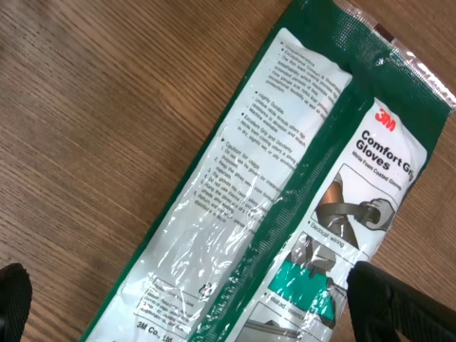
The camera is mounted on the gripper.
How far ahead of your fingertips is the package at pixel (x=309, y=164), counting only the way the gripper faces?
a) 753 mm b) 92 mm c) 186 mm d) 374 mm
b) 92 mm
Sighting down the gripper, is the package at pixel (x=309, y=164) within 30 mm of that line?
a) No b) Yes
a) No
